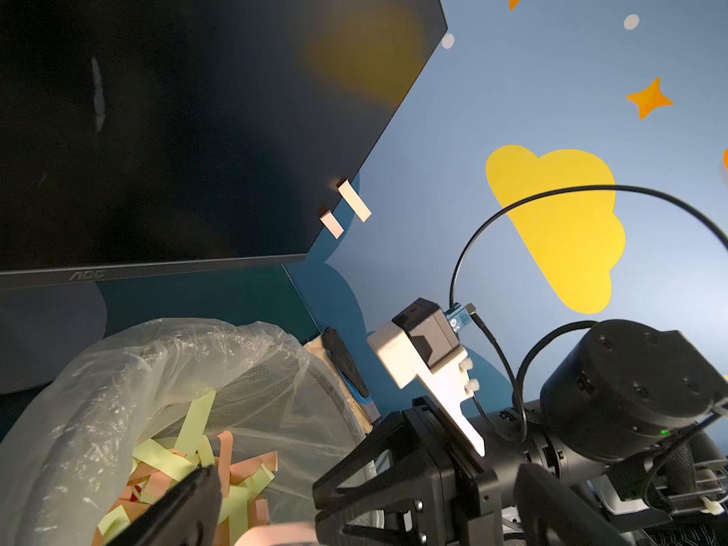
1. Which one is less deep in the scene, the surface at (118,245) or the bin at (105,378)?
The bin at (105,378).
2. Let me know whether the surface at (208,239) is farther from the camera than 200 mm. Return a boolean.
True
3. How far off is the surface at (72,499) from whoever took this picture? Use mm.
129 mm.
